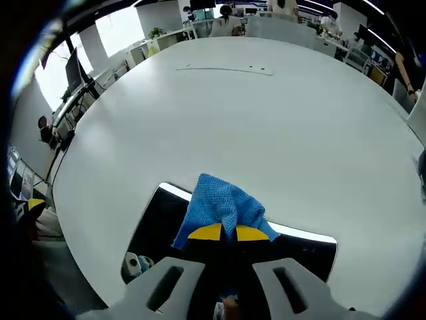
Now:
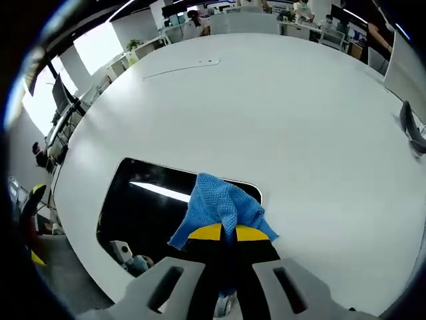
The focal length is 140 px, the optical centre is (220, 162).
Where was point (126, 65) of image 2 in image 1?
[146, 53]
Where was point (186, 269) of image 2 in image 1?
on the gripper
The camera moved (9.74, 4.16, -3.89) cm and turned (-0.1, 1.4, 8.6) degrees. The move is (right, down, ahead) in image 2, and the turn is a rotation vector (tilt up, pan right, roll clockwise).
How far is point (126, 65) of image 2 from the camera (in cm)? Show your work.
In image 1: (146, 53)
Lens distortion: too large to triangulate
Depth: about 295.2 cm
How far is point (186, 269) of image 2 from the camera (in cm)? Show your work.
In image 1: it moves with the camera, so can't triangulate
Depth: about 5.2 cm
